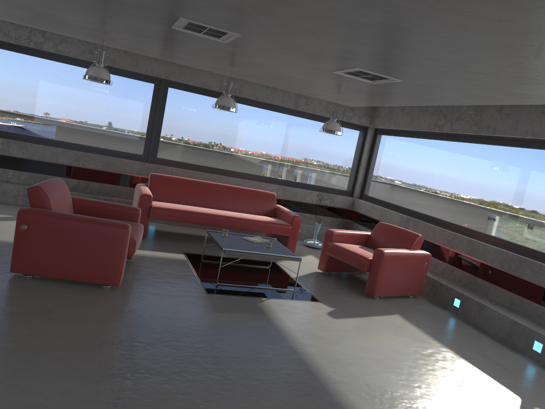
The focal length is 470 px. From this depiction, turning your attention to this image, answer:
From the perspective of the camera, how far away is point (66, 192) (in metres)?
5.24

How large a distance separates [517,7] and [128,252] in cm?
396

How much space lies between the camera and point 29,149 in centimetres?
767

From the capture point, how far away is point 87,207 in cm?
548

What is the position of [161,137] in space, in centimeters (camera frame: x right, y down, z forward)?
(-199, -121, 847)

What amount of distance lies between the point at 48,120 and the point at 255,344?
18.9ft

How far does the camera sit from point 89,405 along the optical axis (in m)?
2.81

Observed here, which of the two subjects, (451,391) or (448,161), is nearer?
(451,391)

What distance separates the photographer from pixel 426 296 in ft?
22.6

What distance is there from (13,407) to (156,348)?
1.17 m

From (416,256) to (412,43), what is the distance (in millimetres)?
3703

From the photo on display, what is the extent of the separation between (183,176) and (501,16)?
22.0ft

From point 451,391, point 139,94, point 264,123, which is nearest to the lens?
point 451,391

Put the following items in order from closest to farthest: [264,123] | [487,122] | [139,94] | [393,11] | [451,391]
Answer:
[393,11], [451,391], [487,122], [139,94], [264,123]

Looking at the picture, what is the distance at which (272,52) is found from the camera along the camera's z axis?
4861mm

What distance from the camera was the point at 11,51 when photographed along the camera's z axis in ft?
24.5

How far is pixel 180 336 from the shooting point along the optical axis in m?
3.98

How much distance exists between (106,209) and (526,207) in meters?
5.31

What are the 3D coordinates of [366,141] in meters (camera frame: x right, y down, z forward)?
(1.94, -1.30, 9.71)

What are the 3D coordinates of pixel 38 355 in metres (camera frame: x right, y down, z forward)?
(-1.61, 1.04, 3.24)

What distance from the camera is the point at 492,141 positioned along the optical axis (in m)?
6.81

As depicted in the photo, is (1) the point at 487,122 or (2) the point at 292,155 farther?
(2) the point at 292,155

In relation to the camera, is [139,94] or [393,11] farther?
[139,94]
